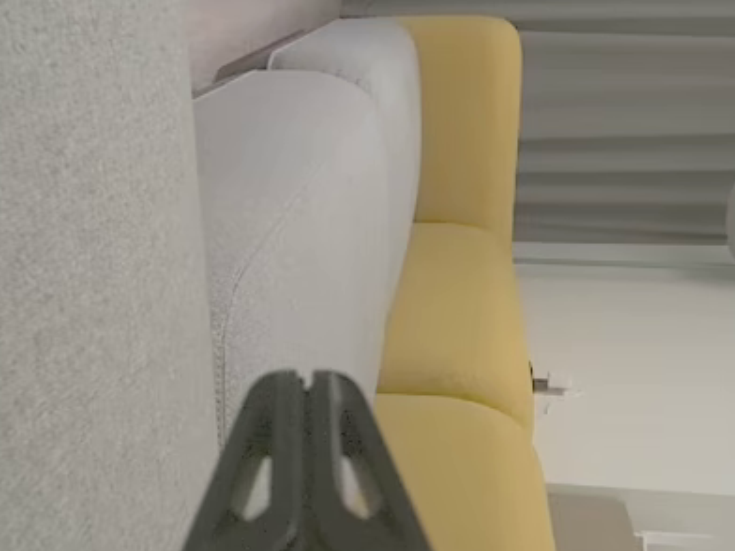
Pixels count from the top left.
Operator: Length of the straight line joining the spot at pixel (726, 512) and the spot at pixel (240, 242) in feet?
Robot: 5 feet.
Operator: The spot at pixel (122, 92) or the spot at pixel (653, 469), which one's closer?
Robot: The spot at pixel (122, 92).
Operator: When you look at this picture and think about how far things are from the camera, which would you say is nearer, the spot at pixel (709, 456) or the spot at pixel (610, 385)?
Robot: The spot at pixel (709, 456).
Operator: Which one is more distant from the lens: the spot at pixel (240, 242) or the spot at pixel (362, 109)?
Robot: The spot at pixel (362, 109).
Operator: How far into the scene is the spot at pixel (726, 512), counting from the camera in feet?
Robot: 7 feet.
